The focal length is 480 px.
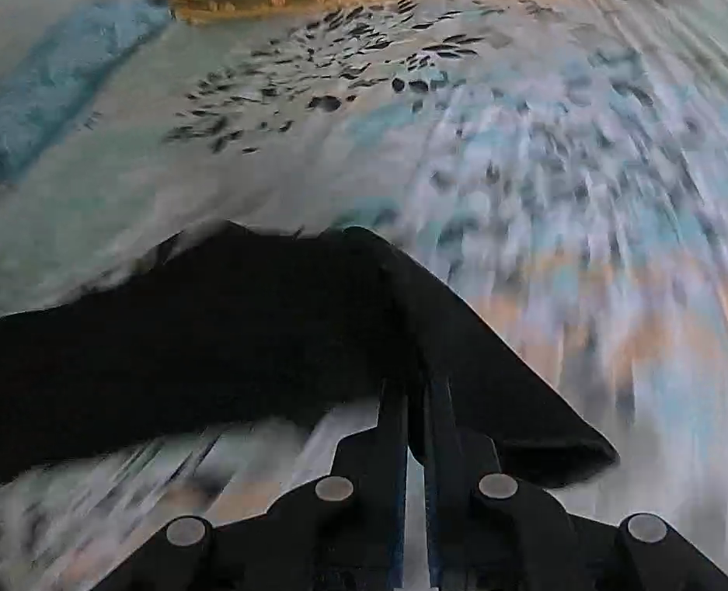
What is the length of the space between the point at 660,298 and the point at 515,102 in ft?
0.884

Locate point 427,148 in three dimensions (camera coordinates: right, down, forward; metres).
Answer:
(0.058, -0.137, 0.428)

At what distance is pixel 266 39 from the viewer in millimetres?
801

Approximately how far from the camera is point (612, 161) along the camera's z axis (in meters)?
0.353

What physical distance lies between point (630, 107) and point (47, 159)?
0.943 metres

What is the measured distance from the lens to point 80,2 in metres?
1.193

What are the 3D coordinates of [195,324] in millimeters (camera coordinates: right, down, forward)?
(-134, 24, 363)

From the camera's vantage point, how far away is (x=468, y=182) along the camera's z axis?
38.3 cm

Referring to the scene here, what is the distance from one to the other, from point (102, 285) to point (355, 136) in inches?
12.06

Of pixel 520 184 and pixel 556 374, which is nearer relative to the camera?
pixel 556 374

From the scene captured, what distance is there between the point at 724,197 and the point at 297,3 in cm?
86.0

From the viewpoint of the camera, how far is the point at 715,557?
16.5 cm

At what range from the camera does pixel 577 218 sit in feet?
1.075

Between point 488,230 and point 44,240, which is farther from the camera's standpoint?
point 44,240

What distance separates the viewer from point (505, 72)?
0.486 metres

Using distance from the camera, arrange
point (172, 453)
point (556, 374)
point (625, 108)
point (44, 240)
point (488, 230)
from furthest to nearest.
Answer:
1. point (44, 240)
2. point (625, 108)
3. point (488, 230)
4. point (172, 453)
5. point (556, 374)

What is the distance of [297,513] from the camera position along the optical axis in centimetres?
7.4
